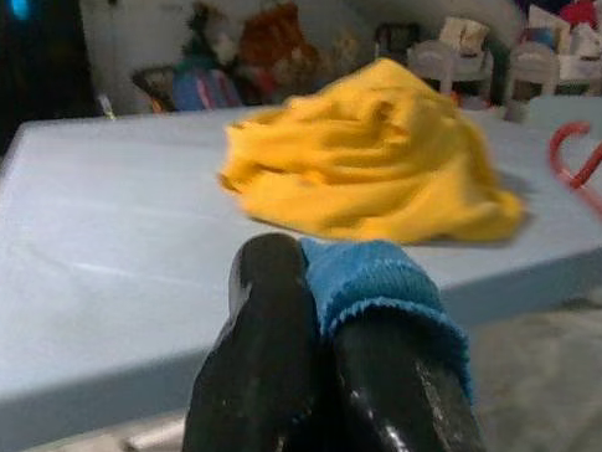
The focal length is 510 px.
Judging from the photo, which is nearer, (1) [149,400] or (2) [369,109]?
(1) [149,400]

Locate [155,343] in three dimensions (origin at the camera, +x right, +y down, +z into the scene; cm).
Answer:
(-7.7, 6.2, 26.2)

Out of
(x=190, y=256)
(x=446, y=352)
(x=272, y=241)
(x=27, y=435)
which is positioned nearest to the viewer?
(x=446, y=352)

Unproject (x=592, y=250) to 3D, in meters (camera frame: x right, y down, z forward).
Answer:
(0.214, 0.018, 0.380)

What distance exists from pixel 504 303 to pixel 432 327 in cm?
31.9

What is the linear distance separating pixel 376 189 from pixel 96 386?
0.249 m

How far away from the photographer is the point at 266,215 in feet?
1.383

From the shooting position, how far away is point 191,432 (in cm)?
5.9

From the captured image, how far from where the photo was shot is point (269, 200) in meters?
0.427

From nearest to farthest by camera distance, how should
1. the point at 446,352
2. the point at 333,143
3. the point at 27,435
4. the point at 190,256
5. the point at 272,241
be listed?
the point at 446,352
the point at 272,241
the point at 27,435
the point at 190,256
the point at 333,143

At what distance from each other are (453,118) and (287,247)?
1.209 feet

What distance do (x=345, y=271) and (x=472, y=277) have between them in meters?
0.288

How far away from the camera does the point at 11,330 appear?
0.266m

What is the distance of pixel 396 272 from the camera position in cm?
6.9

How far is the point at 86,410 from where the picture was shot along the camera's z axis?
9.95 inches

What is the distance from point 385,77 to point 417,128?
0.302 feet

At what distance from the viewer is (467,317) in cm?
34.4

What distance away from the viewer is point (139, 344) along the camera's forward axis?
25.9 cm

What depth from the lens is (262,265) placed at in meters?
0.079

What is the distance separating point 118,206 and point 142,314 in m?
0.194

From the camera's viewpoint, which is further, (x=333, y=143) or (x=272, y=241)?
(x=333, y=143)

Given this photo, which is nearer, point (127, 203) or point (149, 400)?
point (149, 400)

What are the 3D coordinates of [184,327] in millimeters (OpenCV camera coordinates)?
(-64, 56, 273)
